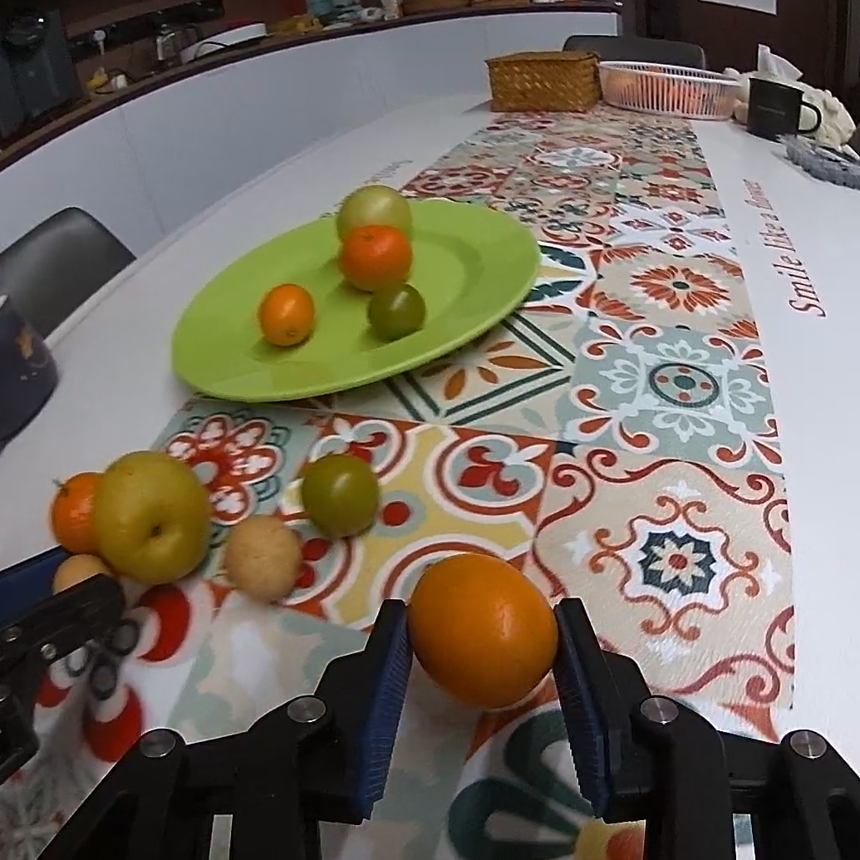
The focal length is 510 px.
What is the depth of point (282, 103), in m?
1.12
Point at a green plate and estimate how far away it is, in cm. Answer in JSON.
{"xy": [475, 262], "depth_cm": 28.2}
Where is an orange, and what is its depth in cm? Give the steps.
Location: (480, 625)
Opposite edges: (419, 580), (542, 678)
Span in pixels = sqrt((542 - 419)^2 + (678 - 580)^2) = 157 px
True span ≈ 3.4 cm
Depth = focal length * true span / span in pixels = 510 * 3.4 / 157 = 11.0 cm
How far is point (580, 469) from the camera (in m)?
0.19
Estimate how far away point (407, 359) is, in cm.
20.8
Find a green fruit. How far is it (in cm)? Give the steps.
Location: (341, 490)
Opposite edges: (340, 454), (340, 537)
Span in pixels = 537 - 454 = 83 px
True span ≈ 2.8 cm
Depth = focal length * true span / span in pixels = 510 * 2.8 / 83 = 17.2 cm
